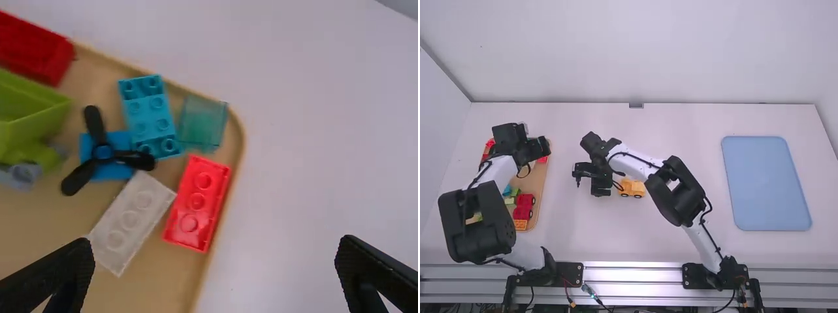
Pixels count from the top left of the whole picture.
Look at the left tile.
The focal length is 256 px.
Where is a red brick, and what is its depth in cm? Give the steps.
Location: (197, 201)
Opposite edges: (184, 246), (211, 161)
Apparent size = √((211 - 184)² + (246 - 161)²) = 89 px
Actual size ≈ 6.4 cm
Depth = focal length · actual size / apparent size = 256 · 6.4 / 89 = 18.4 cm
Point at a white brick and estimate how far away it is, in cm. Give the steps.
Location: (132, 222)
Opposite edges: (98, 263), (157, 180)
Apparent size = √((157 - 98)² + (263 - 180)²) = 102 px
Actual size ≈ 6.5 cm
Depth = focal length · actual size / apparent size = 256 · 6.5 / 102 = 16.3 cm
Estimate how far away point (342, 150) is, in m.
0.236
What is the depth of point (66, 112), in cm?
17.4
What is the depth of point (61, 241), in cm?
17.3
